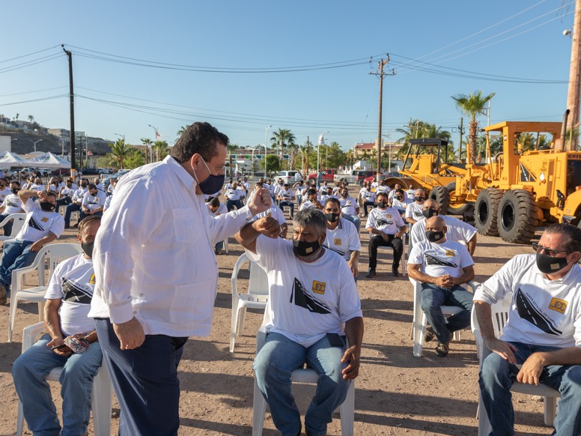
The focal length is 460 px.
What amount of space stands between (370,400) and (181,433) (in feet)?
4.89

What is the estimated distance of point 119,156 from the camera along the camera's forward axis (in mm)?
71581

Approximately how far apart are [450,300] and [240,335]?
2.24 m

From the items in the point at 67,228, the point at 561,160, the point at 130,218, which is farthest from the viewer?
the point at 67,228

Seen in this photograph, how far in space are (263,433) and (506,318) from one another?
2243 mm

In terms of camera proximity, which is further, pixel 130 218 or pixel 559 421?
pixel 559 421

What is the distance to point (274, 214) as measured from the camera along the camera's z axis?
748cm

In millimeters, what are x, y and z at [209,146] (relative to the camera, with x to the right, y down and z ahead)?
(-377, -331, 2106)

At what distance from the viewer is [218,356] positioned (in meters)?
4.41

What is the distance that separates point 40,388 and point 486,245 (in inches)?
429

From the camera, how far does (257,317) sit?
5.69m

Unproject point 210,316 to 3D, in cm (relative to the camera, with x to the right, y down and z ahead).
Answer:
(-38, 46, 212)

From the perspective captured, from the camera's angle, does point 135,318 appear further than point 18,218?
No

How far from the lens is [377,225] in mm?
8393

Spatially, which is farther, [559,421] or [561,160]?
[561,160]

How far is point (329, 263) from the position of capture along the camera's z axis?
3.29 metres

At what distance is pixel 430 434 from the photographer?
321cm

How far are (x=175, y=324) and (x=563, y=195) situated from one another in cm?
1039

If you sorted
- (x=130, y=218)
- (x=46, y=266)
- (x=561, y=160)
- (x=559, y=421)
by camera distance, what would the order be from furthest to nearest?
1. (x=561, y=160)
2. (x=46, y=266)
3. (x=559, y=421)
4. (x=130, y=218)

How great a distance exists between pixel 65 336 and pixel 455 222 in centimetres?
531

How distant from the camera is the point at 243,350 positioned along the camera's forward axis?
4596 mm

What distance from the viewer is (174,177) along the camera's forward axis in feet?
6.49

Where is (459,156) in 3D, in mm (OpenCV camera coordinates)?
(17463, -6327, 48200)
